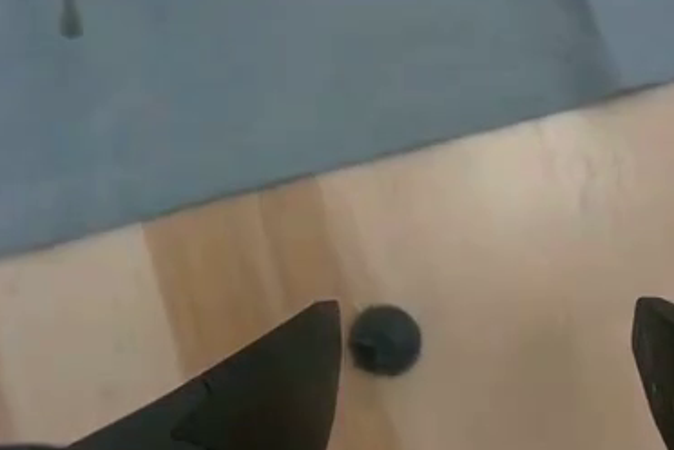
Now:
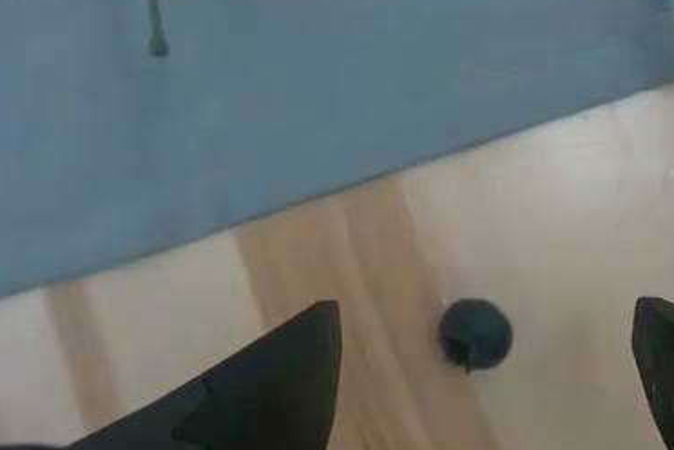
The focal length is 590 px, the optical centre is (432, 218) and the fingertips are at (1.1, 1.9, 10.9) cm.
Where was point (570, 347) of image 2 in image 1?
[486, 355]
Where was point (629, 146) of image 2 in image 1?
[551, 163]
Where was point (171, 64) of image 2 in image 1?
[82, 47]
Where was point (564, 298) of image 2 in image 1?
[479, 308]
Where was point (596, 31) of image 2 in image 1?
[525, 49]
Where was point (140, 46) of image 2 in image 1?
[49, 25]
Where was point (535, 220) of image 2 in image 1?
[455, 230]
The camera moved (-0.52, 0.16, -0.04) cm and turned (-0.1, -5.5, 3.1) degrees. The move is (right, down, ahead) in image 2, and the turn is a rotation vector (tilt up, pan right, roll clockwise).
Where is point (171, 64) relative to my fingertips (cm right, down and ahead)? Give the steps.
Same point in image 1: (82, 47)
Lens distortion: small
Corrected for the turn = (82, 47) rotated by (0.1, 5.5, -3.1) degrees = (146, 71)
Parallax in x = 146 − 171 = -25 px
Pixels from centre = 146 − 432 = -286 px
Depth = (focal length × move right − pixels from centre × move ahead) / parallax = (590 × (-0.52) − (-286) × (-0.04)) / (-25) = (-306.8 − 11.44) / (-25) = -318.24 / (-25) = 12.7 cm
Right of the camera = (x − centre x) × depth / focal length = (171 − 432) × 12.7 / 590 = -5.6 cm
Down from the camera = (y − centre y) × depth / focal length = (64 − 218) × 12.7 / 590 = -3.3 cm
Offset = (right, down, depth) − fingertips = (-5.6, -3.3, 12.7) − (1.1, 1.9, 10.9) = (-6.7, -5.2, 1.8) cm
Between the fingers? no
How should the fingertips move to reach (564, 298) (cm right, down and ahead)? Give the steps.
Same point in image 1: (479, 308)
Lens distortion: small
Corrected for the turn = (479, 308) rotated by (0.1, 5.5, -3.1) degrees = (541, 304)
Parallax in x = 541 − 564 = -23 px
Pixels from centre = 541 − 432 = 109 px
Depth = (focal length × move right − pixels from centre × move ahead) / parallax = (590 × (-0.52) − 109 × (-0.04)) / (-23) = (-306.8 − (-4.36)) / (-23) = -302.44 / (-23) = 13.1 cm
Right of the camera = (x − centre x) × depth / focal length = (564 − 432) × 13.1 / 590 = 2.9 cm
Down from the camera = (y − centre y) × depth / focal length = (298 − 218) × 13.1 / 590 = 1.8 cm
Offset = (right, down, depth) − fingertips = (2.9, 1.8, 13.1) − (1.1, 1.9, 10.9) = (1.8, -0.1, 2.2) cm
Between the fingers? no
